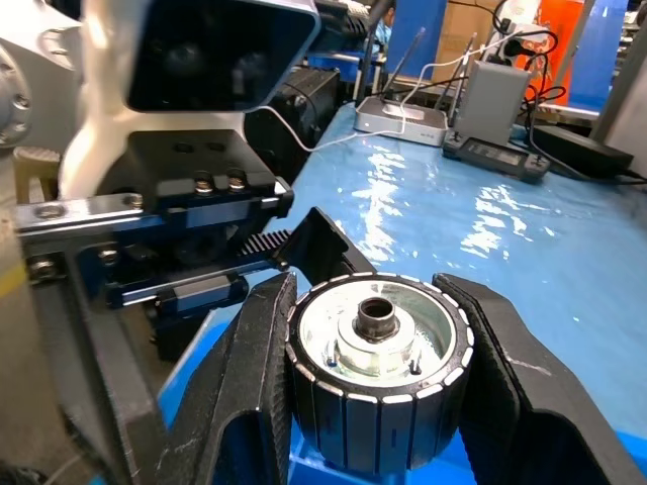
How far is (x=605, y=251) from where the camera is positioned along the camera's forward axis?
51.5 centimetres

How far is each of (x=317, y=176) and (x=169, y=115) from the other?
480mm

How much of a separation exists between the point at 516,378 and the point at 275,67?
0.101 meters

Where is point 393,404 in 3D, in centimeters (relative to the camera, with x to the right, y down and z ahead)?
(1.2, 2.6, 6.4)

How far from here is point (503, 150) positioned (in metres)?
0.761

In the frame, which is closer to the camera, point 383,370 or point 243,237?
point 383,370

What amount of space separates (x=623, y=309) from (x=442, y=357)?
44.2 cm

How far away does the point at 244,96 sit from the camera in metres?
0.124

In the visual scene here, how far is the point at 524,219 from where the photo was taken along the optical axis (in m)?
0.562

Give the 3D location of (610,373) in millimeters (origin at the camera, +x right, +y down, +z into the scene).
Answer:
(236, 105, 321)

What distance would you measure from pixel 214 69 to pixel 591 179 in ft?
2.842

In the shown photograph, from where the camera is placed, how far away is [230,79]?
4.51 inches

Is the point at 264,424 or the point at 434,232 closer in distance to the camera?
the point at 264,424

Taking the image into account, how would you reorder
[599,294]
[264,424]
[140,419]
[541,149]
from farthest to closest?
1. [541,149]
2. [599,294]
3. [140,419]
4. [264,424]

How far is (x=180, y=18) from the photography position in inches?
3.53

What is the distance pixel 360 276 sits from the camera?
9.1 centimetres

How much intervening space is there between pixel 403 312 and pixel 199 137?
0.091 meters

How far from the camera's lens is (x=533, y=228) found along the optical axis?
21.37 inches

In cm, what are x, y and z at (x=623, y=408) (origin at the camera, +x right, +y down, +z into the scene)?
(22.4, 12.1, 29.2)

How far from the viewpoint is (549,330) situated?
0.357 meters

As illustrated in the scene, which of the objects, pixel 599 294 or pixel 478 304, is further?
pixel 599 294

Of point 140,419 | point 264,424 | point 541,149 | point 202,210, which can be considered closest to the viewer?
point 264,424

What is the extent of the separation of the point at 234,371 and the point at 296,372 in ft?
0.041
